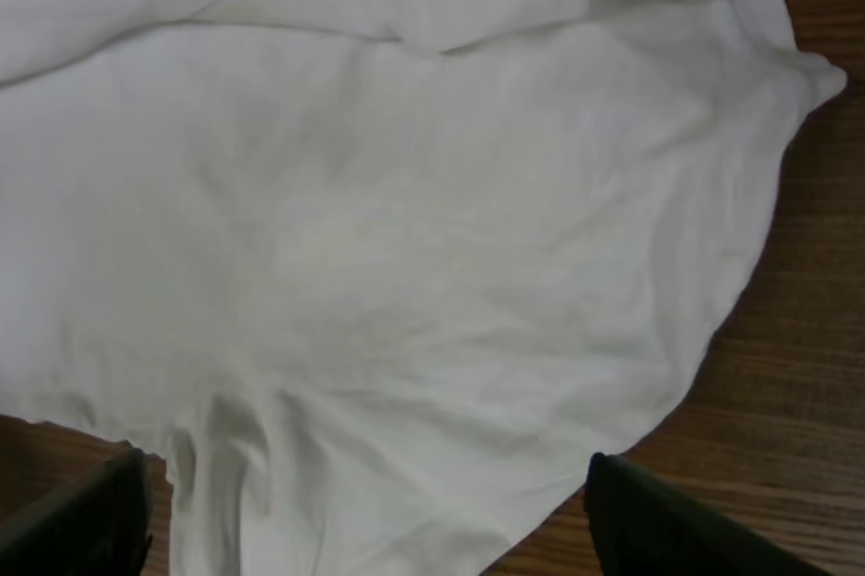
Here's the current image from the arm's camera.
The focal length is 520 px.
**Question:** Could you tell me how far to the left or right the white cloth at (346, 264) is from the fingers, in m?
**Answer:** left: 0.015 m

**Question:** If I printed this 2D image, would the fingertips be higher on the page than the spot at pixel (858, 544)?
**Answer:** yes

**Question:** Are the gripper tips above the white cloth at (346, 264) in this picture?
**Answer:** no

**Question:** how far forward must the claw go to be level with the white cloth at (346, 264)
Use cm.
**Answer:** 13.6 cm

